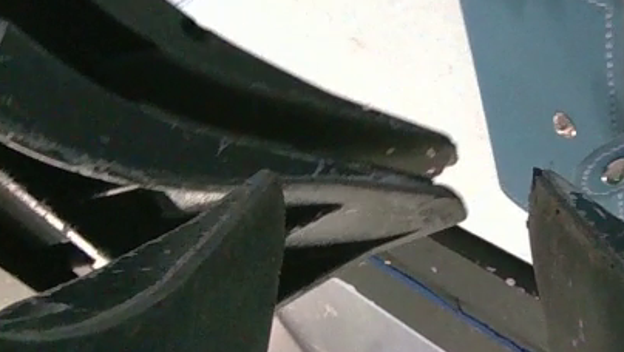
Operator: How far apart, point to point, are the spot at pixel (204,152) and the spot at pixel (339,261)?
(a) 0.117 m
(b) 0.055 m
Robot: b
Operator: Give me the range from the camera to the spot at pixel (235,28).
(a) 0.778 m
(b) 0.381 m
Robot: b
Operator: Which one is deeper in the image, the spot at pixel (87,111) or the spot at pixel (598,332)?
(a) the spot at pixel (87,111)
(b) the spot at pixel (598,332)
Robot: a
Operator: does the spot at pixel (204,152) sit closer to the lens than the spot at pixel (50,133) does
(a) No
(b) Yes
Robot: a
Operator: What's the distance between the spot at pixel (235,28) and the spot at pixel (142,260)?
(a) 0.299 m
(b) 0.596 m
(c) 0.422 m
(d) 0.842 m
Robot: a
Operator: What's the z-distance of the spot at pixel (339,261) from the camera?
(a) 0.107 m
(b) 0.189 m
(c) 0.333 m
(d) 0.586 m
Robot: b
Operator: What's the 3D distance the spot at pixel (50,133) to the spot at pixel (598,332)?
(a) 0.102 m
(b) 0.065 m
Robot: a
Operator: depth from camera for the spot at pixel (142,260)
(a) 0.098 m
(b) 0.050 m
(c) 0.025 m
Robot: a
